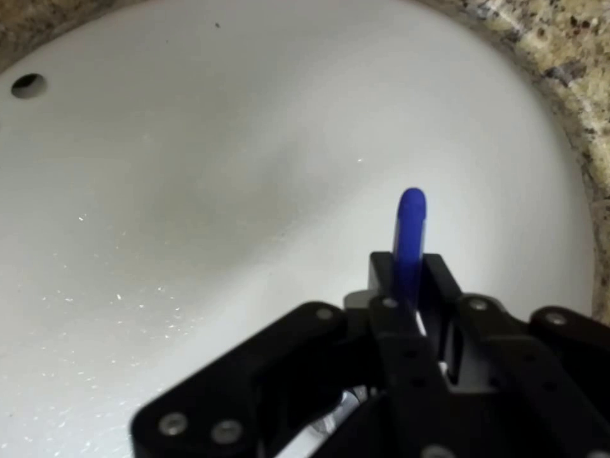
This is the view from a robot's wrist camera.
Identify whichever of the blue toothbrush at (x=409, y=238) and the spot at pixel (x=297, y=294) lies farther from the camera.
the spot at pixel (x=297, y=294)
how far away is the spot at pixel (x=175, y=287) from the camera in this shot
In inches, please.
Around 10.5in.
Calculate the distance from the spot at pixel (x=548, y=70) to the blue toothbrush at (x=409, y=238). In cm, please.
It's about 14.1cm.
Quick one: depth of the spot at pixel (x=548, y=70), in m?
0.227m from the camera.
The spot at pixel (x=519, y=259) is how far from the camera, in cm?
Looks like 26.2cm.
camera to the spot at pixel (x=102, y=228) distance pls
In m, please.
That's 0.258m.
